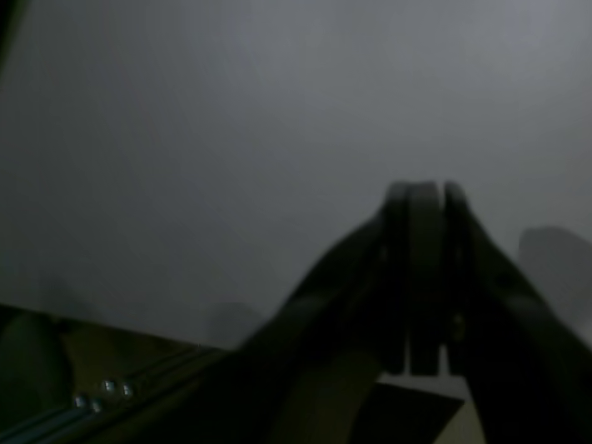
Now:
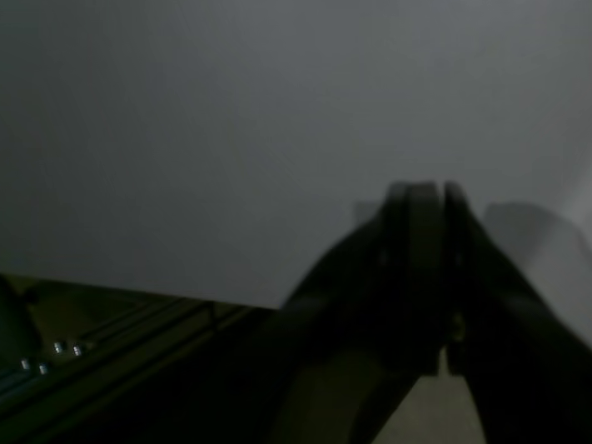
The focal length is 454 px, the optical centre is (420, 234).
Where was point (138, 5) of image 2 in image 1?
[238, 105]
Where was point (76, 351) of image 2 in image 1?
[126, 390]
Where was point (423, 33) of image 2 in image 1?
[485, 151]
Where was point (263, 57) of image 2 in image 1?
[344, 156]
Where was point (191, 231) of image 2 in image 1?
[265, 294]
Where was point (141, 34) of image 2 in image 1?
[237, 128]
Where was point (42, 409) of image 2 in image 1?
out of view
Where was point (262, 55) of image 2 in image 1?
[344, 154]
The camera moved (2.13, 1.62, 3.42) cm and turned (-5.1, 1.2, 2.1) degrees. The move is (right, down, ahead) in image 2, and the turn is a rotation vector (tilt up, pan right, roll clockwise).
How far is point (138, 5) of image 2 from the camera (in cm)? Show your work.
In image 1: (238, 105)
Lens distortion: small
Corrected for the turn = (238, 105) rotated by (5.1, -1.2, -2.1) degrees = (216, 66)
Disparity in x = 216 - 138 = 78 px
Pixels from centre = 216 - 420 = -204 px
Depth = (focal length * move right - pixels from centre * move ahead) / disparity = (454 * 2.13 - (-204) * 3.42) / 78 = (967.02 - (-697.68)) / 78 = 1664.7 / 78 = 21.3 cm
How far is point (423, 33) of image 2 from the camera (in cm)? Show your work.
In image 1: (485, 151)
Lens distortion: small
Corrected for the turn = (485, 151) rotated by (5.1, -1.2, -2.1) degrees = (473, 107)
Disparity in y = 107 - 33 = 74 px
Pixels from centre = 107 - 234 = -127 px
Depth = (focal length * move down - pixels from centre * move ahead) / disparity = (454 * 1.62 - (-127) * 3.42) / 74 = (735.48 - (-434.34)) / 74 = 1169.82 / 74 = 15.8 cm
